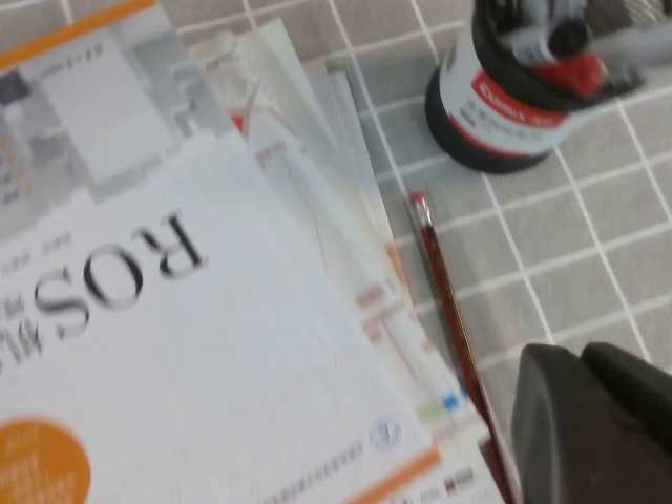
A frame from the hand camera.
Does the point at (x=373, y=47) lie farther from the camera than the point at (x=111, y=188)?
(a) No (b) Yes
(b)
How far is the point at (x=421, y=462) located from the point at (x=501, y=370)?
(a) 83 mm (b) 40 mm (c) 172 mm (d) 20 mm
(a)
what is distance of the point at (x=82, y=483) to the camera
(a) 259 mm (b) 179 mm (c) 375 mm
(a)
